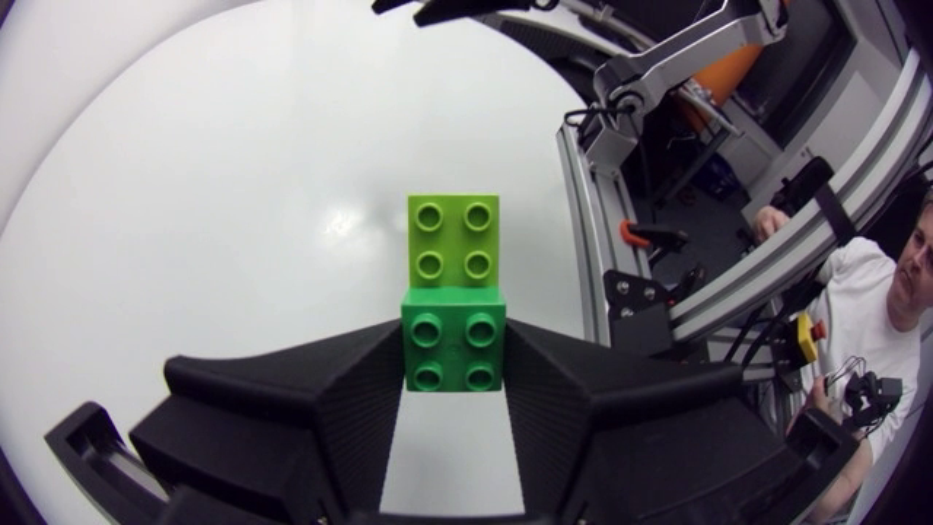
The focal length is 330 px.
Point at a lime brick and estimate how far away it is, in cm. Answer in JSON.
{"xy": [452, 219], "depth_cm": 10.8}
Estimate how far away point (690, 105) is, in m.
1.413
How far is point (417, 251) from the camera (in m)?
0.106
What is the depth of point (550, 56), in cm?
119.6
